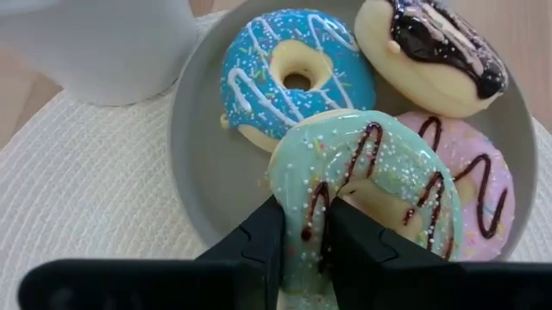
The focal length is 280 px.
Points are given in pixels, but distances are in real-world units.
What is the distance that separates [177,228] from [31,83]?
0.468 ft

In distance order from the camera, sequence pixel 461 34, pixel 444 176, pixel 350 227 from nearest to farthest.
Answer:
pixel 350 227 < pixel 444 176 < pixel 461 34

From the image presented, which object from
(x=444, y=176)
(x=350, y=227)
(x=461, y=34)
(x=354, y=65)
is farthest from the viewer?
(x=354, y=65)

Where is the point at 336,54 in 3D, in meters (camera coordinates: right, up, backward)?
(0.031, 0.055, -0.150)

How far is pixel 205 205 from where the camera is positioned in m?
0.166

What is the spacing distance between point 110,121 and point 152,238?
80 millimetres

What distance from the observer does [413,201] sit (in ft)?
0.313

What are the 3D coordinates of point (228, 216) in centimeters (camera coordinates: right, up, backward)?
(-2.9, -3.4, -16.0)

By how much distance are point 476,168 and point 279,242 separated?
0.391 ft

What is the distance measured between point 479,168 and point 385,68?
0.221 feet

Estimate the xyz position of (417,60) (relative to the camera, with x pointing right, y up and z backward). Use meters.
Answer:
(0.060, 0.041, -0.118)

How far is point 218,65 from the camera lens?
178mm

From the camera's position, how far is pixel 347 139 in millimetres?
92

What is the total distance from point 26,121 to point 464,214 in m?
0.260

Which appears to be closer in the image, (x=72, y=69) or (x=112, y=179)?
(x=72, y=69)

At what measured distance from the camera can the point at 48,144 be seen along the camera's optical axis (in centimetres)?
17.3

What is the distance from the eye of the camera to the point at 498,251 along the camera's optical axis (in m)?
0.126

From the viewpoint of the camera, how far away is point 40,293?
35 mm

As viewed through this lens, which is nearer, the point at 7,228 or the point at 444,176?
the point at 444,176

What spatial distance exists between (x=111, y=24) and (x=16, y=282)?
148 millimetres

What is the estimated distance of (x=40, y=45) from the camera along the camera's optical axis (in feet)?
0.404

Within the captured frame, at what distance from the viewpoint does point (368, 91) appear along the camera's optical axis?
148 millimetres

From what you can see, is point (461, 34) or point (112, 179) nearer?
point (461, 34)
